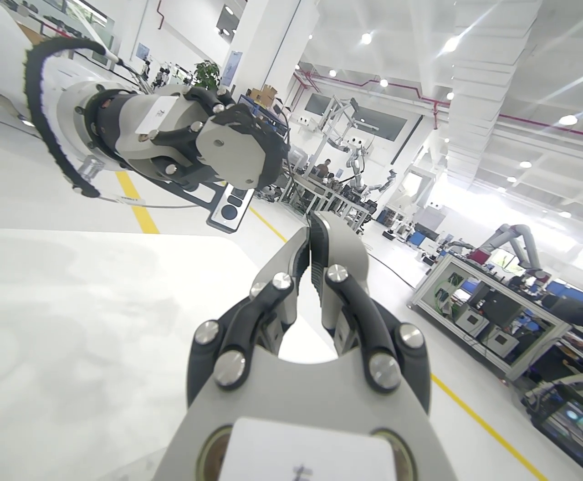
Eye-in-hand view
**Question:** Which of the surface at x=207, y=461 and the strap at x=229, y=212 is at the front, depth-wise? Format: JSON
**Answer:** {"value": "surface at x=207, y=461"}

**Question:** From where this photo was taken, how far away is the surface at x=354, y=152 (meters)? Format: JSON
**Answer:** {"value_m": 3.79}

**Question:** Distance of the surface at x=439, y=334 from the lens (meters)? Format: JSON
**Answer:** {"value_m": 2.51}

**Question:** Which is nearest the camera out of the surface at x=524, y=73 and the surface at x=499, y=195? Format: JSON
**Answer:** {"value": "surface at x=524, y=73"}

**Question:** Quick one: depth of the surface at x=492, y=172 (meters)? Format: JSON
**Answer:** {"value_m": 5.84}

